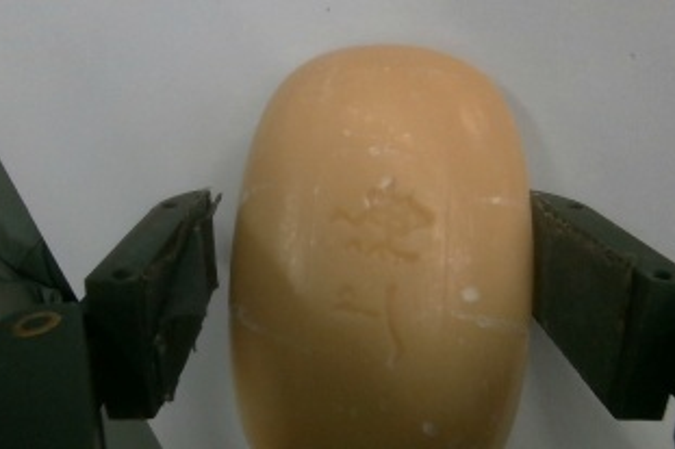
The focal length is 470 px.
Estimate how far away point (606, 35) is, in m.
0.11
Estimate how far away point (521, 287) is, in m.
0.08
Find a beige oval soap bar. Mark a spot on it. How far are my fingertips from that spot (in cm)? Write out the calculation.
Where the fingertips would meet: at (357, 215), depth ≈ 11.2 cm
Beige oval soap bar: at (383, 254), depth ≈ 7.5 cm
Ahead = object depth − fingertip depth = 7.5 − 11.2 = -3.7 cm
Right of the fingertips ≈ 0.1 cm
Down from the fingertips ≈ 0.4 cm
Distance = √(ahead² + right² + down²) = √((-3.7)² + 0.1² + 0.4²) = 3.7 cm
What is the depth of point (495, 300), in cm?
7.7
